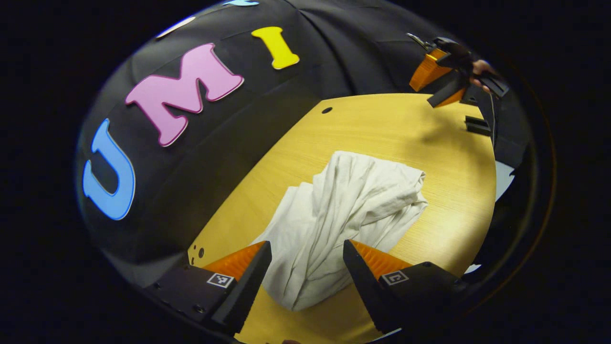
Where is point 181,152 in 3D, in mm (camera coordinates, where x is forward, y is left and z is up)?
(384, 415, 83)

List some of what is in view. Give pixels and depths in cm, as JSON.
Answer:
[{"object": "yellow wooden table", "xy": [382, 129], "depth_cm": 39.6}]

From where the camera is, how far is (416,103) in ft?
1.259

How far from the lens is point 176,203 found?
42.4 cm

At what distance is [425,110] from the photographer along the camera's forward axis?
1.111 ft

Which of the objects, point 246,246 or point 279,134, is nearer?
point 246,246

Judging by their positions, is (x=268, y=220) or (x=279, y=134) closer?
(x=268, y=220)

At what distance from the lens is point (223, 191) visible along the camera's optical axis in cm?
57.9

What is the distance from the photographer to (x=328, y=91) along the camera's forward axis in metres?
0.790

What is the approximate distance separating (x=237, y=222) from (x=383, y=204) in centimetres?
44.8

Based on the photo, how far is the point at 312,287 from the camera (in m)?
0.181

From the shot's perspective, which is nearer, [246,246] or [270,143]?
[246,246]

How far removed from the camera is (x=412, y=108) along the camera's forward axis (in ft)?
1.244

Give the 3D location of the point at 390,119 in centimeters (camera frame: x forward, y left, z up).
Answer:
(40.4, -27.1, 19.8)

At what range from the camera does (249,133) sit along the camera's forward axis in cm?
57.6

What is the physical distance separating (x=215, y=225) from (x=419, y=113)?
0.884m

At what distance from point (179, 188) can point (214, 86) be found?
0.437 meters

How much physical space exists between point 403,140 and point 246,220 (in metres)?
0.520
